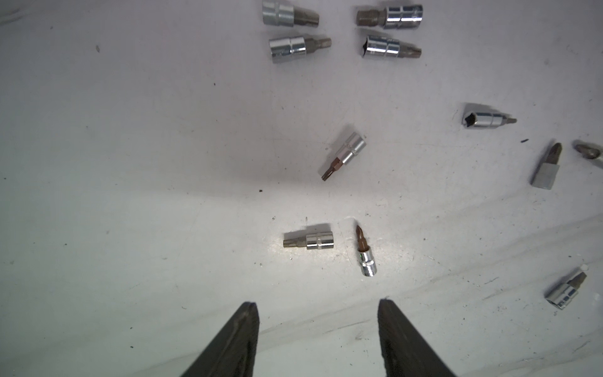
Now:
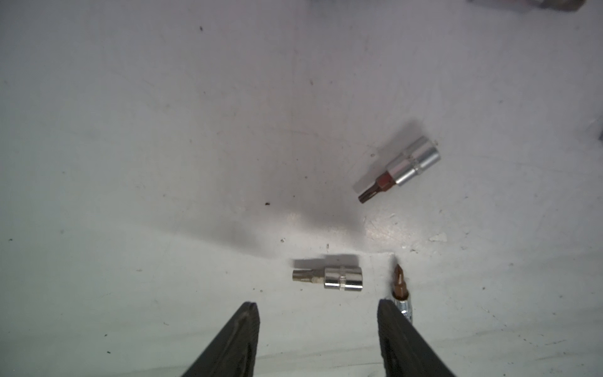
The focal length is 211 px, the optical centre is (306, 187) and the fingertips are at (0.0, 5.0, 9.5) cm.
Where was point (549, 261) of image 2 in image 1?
[462, 211]
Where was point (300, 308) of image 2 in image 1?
[292, 276]
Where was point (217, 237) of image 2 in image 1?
[225, 222]
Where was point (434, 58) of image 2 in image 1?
[352, 88]
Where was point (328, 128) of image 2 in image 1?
[296, 134]
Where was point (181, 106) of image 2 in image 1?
[200, 130]
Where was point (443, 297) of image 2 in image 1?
[397, 250]
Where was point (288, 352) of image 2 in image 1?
[286, 322]
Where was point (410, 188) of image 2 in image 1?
[355, 168]
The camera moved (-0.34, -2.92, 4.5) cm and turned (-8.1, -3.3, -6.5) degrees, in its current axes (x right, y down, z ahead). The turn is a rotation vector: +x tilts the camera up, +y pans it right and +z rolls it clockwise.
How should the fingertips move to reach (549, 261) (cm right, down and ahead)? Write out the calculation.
In image 1: (462, 211)
Lens distortion: small
With the camera's turn undone = (462, 211) rotated by (8.1, 3.3, 6.5) degrees = (477, 200)
Disparity in x = 477 - 549 = -72 px
Pixels from centre = 477 - 306 = 171 px
Depth = (focal length * move right - pixels from centre * move ahead) / disparity = (211 * (-0.34) - 171 * 4.5) / (-72) = (-71.74 - 769.5) / (-72) = -841.24 / (-72) = 11.7 cm
Right of the camera: about 13.5 cm
Down from the camera: about 3.9 cm
Offset = (right, down, depth) - fingertips = (13.5, 3.9, 11.7) - (0.0, 5.0, 9.5) = (13.5, -1.1, 2.2) cm
Between the fingers? no
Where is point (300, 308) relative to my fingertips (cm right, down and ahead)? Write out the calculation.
In image 1: (292, 276)
Lens distortion: small
With the camera's turn undone = (292, 276) rotated by (8.1, 3.3, 6.5) degrees = (297, 241)
Disparity in y = 241 - 308 = -67 px
Pixels from centre = 241 - 187 = 54 px
Depth = (focal length * move down - pixels from centre * move ahead) / disparity = (211 * (-2.92) - 54 * 4.5) / (-67) = (-616.12 - 243) / (-67) = -859.12 / (-67) = 12.8 cm
Right of the camera: about -0.4 cm
Down from the camera: about 6.9 cm
Offset = (right, down, depth) - fingertips = (-0.4, 6.9, 12.8) - (0.0, 5.0, 9.5) = (-0.4, 1.9, 3.3) cm
Between the fingers? no
